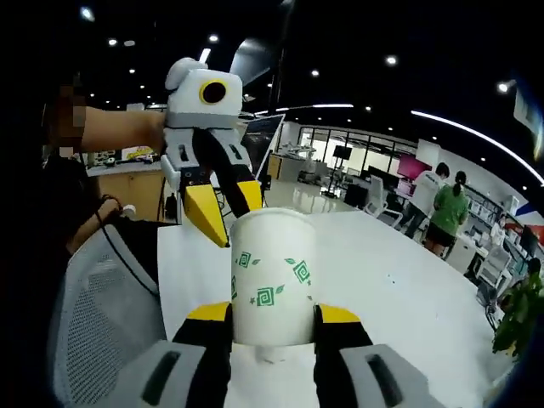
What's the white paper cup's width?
49 millimetres.
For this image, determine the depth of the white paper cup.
95 millimetres.
